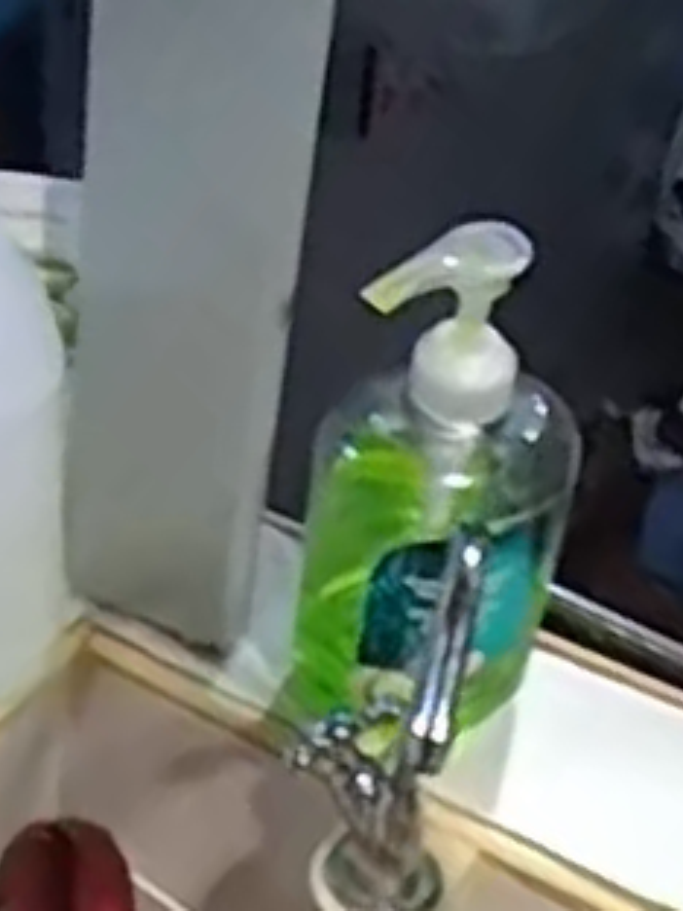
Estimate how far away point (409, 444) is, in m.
0.564
